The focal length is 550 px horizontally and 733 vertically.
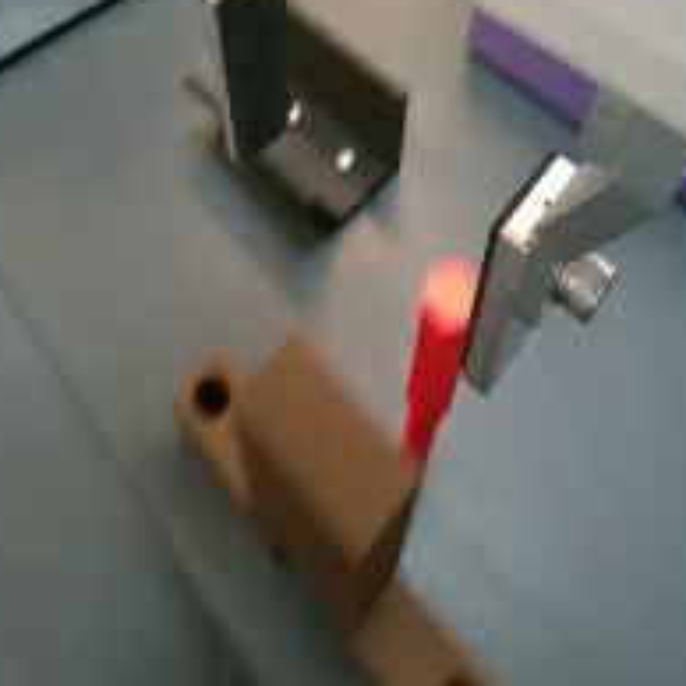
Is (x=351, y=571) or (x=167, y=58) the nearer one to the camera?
(x=351, y=571)

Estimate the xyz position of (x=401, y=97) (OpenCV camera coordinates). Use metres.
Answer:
(0.036, -0.113, 0.340)

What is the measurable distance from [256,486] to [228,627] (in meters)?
0.07

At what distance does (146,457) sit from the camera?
28.4 centimetres

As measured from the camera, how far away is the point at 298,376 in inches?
7.45

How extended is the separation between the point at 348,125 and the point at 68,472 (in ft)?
0.80

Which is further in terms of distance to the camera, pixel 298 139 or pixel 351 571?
pixel 298 139

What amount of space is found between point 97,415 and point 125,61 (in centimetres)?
23.7

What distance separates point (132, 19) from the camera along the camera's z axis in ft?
1.47

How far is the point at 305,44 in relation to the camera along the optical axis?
381 millimetres

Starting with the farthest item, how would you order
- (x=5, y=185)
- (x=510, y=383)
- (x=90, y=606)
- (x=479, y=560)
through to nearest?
(x=5, y=185), (x=510, y=383), (x=479, y=560), (x=90, y=606)

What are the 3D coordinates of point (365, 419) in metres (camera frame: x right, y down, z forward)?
(0.008, 0.019, 0.183)

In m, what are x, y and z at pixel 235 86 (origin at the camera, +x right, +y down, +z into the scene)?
(-0.030, -0.053, 0.151)

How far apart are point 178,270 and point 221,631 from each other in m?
0.17

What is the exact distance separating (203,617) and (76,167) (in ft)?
0.84

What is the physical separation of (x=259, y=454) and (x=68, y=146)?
0.937 feet

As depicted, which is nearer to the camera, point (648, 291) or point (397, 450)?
point (397, 450)

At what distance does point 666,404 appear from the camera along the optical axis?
0.31 metres

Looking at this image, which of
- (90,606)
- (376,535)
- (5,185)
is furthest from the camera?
(5,185)

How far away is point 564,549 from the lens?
0.27 m

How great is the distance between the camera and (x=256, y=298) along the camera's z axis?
33.0cm

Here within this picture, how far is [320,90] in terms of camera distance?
39.0 centimetres

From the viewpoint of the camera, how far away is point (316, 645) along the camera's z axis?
24.7 centimetres
